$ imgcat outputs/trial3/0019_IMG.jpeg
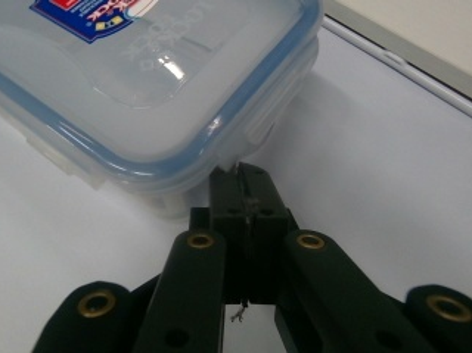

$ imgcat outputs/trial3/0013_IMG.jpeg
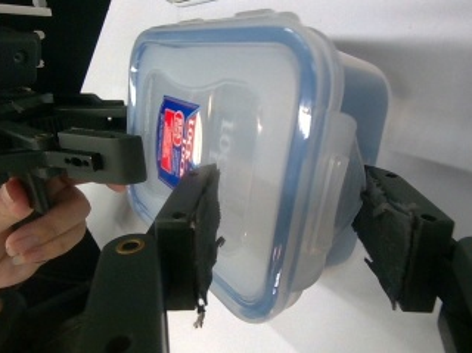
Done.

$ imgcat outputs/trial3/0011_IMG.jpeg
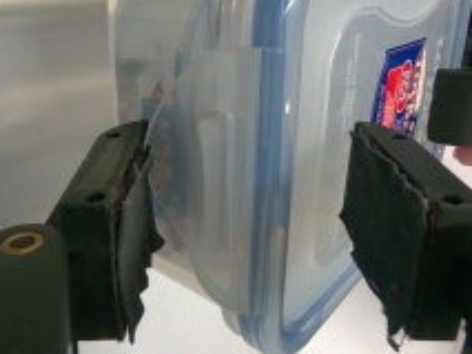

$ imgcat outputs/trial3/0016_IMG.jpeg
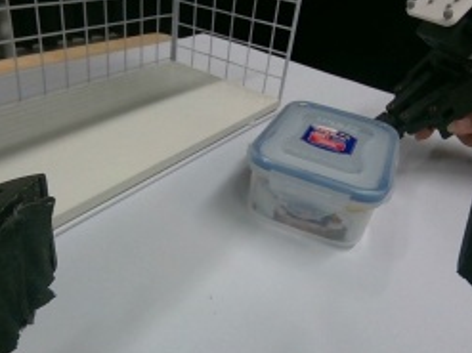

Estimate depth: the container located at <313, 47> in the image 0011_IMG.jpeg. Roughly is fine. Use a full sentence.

The z-distance from the camera to the container located at <313, 47> in the image 0011_IMG.jpeg is 4 in.

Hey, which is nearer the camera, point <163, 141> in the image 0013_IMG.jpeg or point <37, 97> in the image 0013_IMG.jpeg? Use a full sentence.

The nearer to the camera, of point <163, 141> in the image 0013_IMG.jpeg and point <37, 97> in the image 0013_IMG.jpeg, is point <163, 141> in the image 0013_IMG.jpeg.

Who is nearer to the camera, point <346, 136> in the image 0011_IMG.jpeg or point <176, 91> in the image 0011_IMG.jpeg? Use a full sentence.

Looking at point <346, 136> in the image 0011_IMG.jpeg and point <176, 91> in the image 0011_IMG.jpeg, what sits nearer the lens is point <176, 91> in the image 0011_IMG.jpeg.

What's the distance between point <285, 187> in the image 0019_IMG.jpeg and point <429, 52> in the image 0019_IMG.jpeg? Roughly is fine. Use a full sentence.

The vector from point <285, 187> in the image 0019_IMG.jpeg to point <429, 52> in the image 0019_IMG.jpeg has a length of 3 in.

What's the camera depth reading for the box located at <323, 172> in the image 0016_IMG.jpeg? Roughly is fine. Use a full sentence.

The image puts the box located at <323, 172> in the image 0016_IMG.jpeg at a depth of 10 in.

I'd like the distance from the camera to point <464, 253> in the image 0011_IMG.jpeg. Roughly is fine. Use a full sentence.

Point <464, 253> in the image 0011_IMG.jpeg lies at roughly 3 in from the camera.

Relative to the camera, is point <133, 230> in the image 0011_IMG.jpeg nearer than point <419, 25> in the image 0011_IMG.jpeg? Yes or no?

yes

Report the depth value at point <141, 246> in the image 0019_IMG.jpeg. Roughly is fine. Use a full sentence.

The camera sees point <141, 246> in the image 0019_IMG.jpeg at a depth of 5 in.

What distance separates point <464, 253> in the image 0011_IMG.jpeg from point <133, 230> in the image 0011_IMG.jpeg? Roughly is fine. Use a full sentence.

The Euclidean distance from point <464, 253> in the image 0011_IMG.jpeg to point <133, 230> in the image 0011_IMG.jpeg measures 2 in.

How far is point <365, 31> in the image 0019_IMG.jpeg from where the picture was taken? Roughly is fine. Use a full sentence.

The range from the camera to point <365, 31> in the image 0019_IMG.jpeg is 6 in.

